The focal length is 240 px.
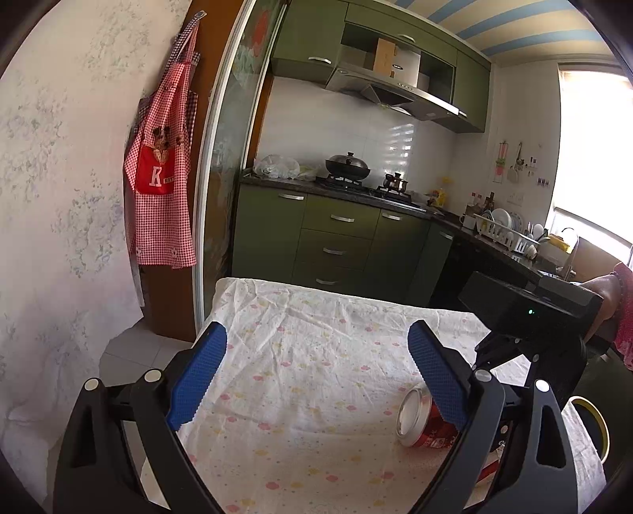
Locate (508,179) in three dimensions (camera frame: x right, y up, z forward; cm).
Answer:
(145.1, 60.5, 131.2)

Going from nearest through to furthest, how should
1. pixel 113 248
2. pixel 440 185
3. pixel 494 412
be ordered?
1. pixel 494 412
2. pixel 113 248
3. pixel 440 185

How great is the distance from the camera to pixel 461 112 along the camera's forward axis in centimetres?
134.5

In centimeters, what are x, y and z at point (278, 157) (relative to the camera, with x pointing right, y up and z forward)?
(-24.5, 71.9, 157.5)

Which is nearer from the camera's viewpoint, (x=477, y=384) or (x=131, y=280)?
(x=477, y=384)

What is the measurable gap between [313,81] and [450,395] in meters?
2.04

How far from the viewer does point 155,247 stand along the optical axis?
29.26 inches

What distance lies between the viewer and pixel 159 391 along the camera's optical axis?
0.06m

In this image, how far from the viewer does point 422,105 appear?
138.5 cm

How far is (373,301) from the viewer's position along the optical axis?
0.38 metres

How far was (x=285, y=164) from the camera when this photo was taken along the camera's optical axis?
1601 millimetres

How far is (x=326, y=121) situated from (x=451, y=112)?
96.4cm

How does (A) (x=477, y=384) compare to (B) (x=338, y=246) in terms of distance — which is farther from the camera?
(B) (x=338, y=246)

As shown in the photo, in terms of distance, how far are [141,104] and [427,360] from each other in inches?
39.66

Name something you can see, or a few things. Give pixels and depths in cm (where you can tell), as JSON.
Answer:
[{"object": "red checked apron", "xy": [162, 178], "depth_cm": 68.0}, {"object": "yellow-rimmed bin", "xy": [597, 418]}, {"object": "cloth-covered table", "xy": [296, 316], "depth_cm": 32.8}]

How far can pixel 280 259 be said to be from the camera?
1518mm

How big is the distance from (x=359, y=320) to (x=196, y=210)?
681 millimetres

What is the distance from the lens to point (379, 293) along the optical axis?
1.69 m
